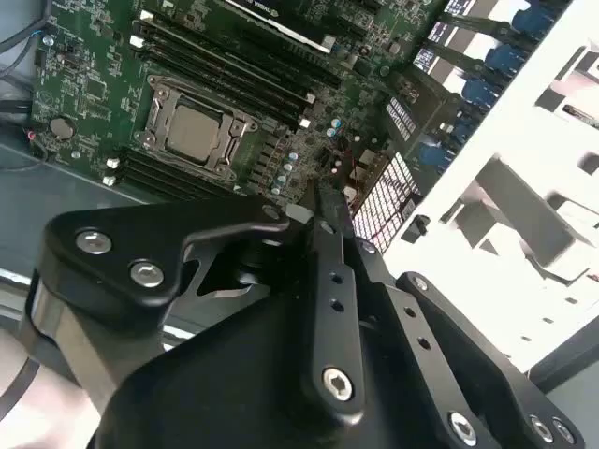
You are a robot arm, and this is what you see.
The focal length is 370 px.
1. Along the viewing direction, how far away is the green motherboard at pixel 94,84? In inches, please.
Roughly 13 inches from the viewpoint.
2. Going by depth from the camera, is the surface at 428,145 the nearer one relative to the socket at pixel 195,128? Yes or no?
yes
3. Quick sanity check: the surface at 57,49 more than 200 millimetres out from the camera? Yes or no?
yes
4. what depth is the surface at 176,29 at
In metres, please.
I'd estimate 0.30 metres.
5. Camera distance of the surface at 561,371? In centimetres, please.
176 centimetres or so.
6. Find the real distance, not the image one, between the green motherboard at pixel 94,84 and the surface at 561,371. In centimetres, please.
Around 220 centimetres.
